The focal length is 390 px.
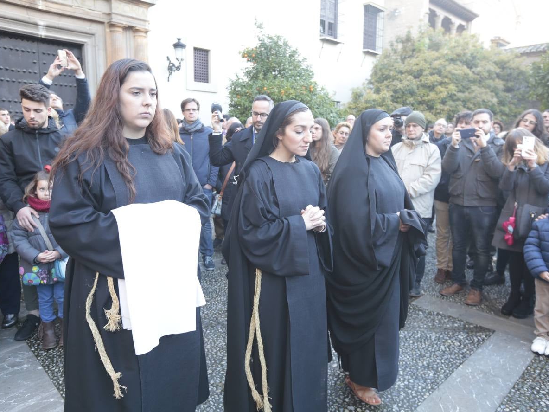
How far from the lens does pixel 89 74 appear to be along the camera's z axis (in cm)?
843

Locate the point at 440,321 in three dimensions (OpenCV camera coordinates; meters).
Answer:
(1.76, 1.22, 4.14)

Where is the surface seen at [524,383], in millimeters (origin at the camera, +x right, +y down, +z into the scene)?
(1990, 1407, 3104)

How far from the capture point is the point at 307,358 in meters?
2.39

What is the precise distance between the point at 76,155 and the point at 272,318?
139cm

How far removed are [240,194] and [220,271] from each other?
3242mm

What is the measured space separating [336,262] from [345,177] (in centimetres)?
63

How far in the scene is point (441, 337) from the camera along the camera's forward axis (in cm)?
379

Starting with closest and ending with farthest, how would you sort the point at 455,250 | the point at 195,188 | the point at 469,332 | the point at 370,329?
the point at 195,188 → the point at 370,329 → the point at 469,332 → the point at 455,250

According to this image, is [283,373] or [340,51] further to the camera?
[340,51]

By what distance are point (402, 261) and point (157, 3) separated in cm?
917

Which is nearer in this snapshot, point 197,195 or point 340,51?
point 197,195

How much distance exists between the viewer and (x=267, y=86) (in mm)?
10042

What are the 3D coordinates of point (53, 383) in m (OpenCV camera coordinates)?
(-1.69, 1.36, 3.01)

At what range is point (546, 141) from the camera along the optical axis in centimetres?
471

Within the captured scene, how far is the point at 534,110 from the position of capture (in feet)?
15.4

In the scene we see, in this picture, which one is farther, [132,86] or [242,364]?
[242,364]

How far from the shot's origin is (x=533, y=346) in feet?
11.8

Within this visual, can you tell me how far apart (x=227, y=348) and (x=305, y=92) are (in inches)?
346

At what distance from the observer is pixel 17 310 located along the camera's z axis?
3971 mm

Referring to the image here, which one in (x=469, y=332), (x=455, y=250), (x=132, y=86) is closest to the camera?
(x=132, y=86)

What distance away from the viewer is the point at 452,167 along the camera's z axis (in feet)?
15.6

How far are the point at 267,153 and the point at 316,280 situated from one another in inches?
34.5
